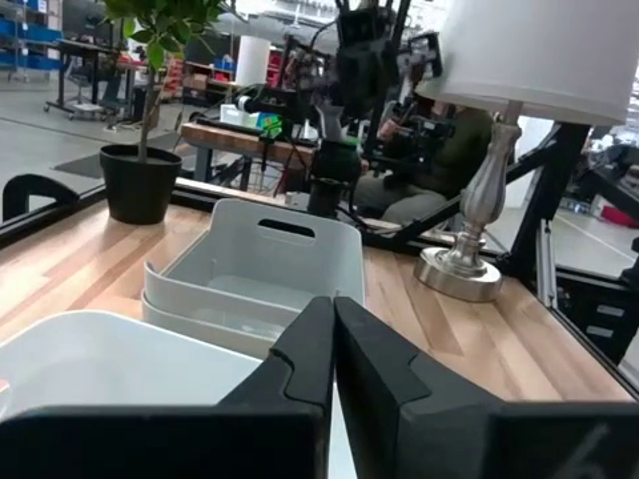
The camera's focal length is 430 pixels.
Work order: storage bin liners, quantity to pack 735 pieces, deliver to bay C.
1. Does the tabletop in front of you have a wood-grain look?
Yes
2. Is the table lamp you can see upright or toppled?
Upright
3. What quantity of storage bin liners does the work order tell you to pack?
735 pieces
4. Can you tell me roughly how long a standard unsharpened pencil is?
A standard unsharpened pencil is about 19 centimetres long.
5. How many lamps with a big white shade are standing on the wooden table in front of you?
One lamp
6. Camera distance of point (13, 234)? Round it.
51cm
